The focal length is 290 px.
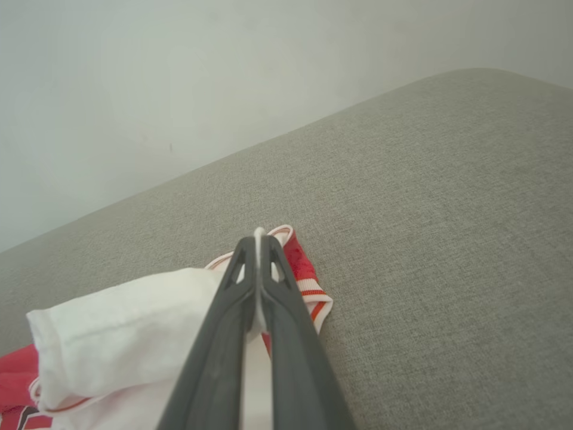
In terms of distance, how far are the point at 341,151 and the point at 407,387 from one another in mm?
215

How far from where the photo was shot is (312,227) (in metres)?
0.211

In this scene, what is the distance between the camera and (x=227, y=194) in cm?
29.0

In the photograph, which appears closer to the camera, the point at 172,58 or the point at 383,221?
the point at 383,221

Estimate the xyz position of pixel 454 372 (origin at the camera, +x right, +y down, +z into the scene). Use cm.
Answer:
(7.1, 6.6, 12.0)

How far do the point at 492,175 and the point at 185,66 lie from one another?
451 mm

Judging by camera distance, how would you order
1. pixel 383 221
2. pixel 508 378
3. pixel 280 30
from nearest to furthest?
pixel 508 378, pixel 383 221, pixel 280 30

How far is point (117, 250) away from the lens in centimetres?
27.7

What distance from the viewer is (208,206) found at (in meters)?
0.285

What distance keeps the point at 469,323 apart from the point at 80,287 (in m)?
0.294

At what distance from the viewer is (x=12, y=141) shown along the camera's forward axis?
490mm

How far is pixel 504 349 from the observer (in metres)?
0.121

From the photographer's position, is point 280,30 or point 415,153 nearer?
point 415,153

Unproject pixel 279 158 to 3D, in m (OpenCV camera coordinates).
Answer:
(-0.008, -0.061, 0.322)

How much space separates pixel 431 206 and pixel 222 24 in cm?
42.0

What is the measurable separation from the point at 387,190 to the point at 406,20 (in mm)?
390

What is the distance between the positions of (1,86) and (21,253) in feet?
0.951

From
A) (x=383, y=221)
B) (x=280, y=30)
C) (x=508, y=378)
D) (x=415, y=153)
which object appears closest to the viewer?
(x=508, y=378)

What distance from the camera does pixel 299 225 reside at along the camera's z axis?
21.6 centimetres

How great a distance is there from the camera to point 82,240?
329mm

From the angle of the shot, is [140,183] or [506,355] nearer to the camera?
[506,355]

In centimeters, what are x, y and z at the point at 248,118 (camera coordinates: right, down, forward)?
(-6.6, -16.8, 51.9)

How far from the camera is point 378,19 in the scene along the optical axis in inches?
18.28
